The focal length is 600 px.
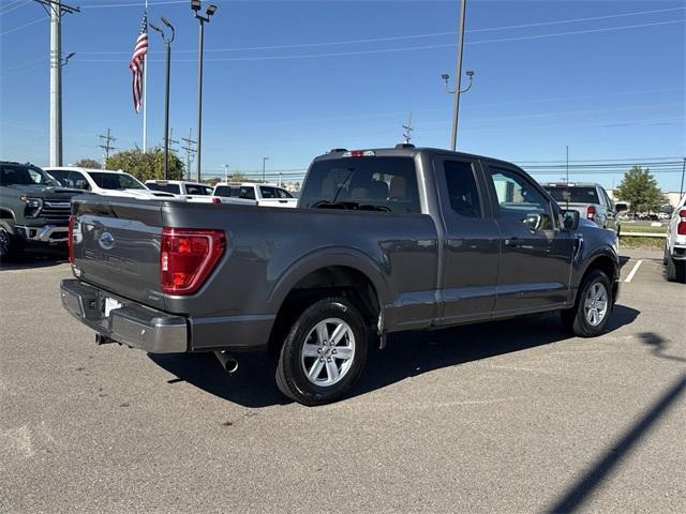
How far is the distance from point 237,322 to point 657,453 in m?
2.79

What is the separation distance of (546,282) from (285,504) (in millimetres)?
4008

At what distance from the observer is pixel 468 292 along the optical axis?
525 centimetres

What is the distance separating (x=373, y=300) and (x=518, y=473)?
1715 millimetres

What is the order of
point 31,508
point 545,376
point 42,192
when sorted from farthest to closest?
point 42,192 > point 545,376 > point 31,508

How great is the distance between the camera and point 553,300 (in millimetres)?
6266

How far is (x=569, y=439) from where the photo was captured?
3.96 meters

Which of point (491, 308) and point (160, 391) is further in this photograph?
point (491, 308)

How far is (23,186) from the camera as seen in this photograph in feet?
38.4

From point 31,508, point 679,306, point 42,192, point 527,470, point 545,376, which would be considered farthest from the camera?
point 42,192

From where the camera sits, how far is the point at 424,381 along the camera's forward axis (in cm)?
509

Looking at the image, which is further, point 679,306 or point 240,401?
point 679,306

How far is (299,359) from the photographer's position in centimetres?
423

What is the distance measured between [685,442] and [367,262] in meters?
2.45

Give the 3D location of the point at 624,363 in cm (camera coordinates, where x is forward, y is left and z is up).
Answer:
(588, -276, -105)

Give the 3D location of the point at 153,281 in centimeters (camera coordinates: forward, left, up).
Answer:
(378, 119, -15)

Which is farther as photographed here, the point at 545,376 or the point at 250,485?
the point at 545,376

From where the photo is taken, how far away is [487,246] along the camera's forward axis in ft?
17.5

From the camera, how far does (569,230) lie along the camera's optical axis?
6367 millimetres

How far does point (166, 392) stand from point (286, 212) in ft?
5.68

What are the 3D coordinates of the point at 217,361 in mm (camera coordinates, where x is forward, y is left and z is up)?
(5410, 1136, -943)

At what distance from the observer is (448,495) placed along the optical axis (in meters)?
3.18

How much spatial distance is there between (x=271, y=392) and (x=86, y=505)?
1.88 m
